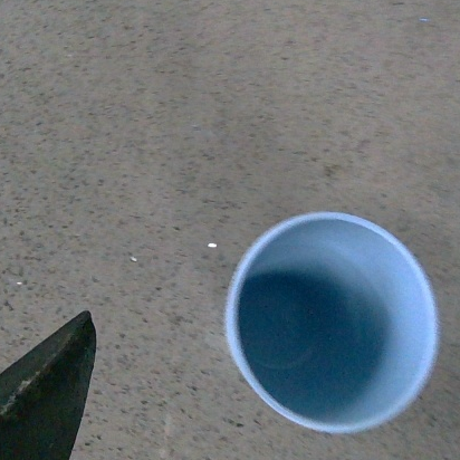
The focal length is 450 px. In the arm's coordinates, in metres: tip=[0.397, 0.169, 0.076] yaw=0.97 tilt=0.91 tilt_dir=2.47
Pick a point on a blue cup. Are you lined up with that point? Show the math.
Blue cup: pixel (360, 318)
Spot straight below the gripper: (243, 357)
Gap right in the image ≈ 0.062 m
Gap up in the image ≈ 0.026 m
Image right, in the arm's axes = (cos(yaw), sin(yaw)) = (cos(0.97), sin(0.97)) = (0.565, 0.825)
Image up, in the arm's axes = (-sin(yaw), cos(yaw)) = (-0.825, 0.565)
Move = gap right · image right + gap up · image up = 0.062 · (0.565, 0.825) + 0.026 · (-0.825, 0.565) = (0.014, 0.066) m
Target = tip + move = (0.397, 0.169) + (0.014, 0.066) = (0.411, 0.235) m
Length of the move = √(0.014² + 0.066²) = 0.067 m
Lined up (within 0.02 m)? 0.067 ≥ 0.02, so no
